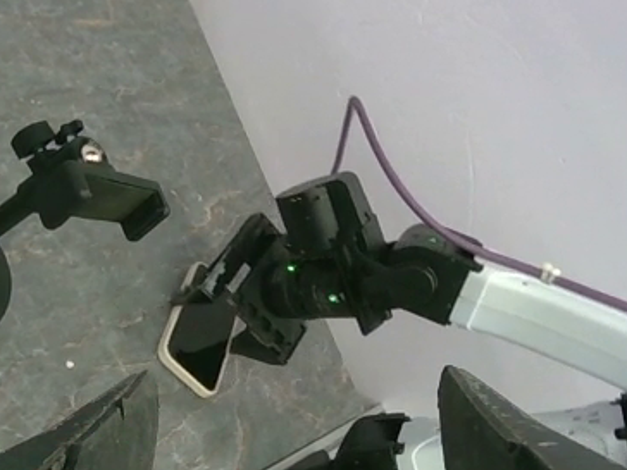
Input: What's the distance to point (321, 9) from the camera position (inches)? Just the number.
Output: 39.5
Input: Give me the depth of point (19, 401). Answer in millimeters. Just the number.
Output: 482
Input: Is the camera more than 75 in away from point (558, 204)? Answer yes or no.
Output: No.
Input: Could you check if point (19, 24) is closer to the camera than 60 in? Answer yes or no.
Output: Yes.
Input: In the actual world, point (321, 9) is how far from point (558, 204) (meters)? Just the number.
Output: 0.439
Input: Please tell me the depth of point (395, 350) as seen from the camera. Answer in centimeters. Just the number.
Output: 94.8
